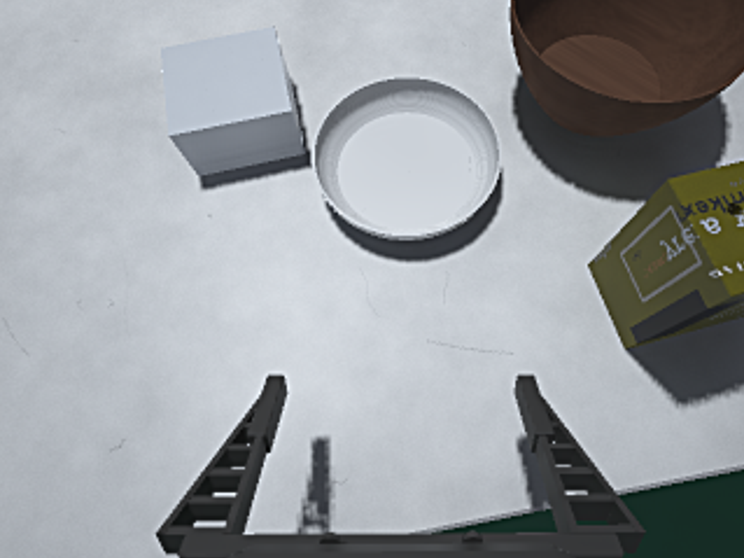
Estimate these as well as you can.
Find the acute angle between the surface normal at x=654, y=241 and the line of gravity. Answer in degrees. 90 degrees
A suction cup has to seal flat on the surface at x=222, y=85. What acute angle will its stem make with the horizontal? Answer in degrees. 90 degrees
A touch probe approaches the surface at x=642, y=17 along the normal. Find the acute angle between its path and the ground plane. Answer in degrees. 31 degrees
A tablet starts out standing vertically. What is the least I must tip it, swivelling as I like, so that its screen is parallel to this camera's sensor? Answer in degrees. 68 degrees
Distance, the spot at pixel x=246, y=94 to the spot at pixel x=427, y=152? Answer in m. 0.10 metres
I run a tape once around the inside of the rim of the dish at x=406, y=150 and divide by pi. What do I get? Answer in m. 0.10 metres
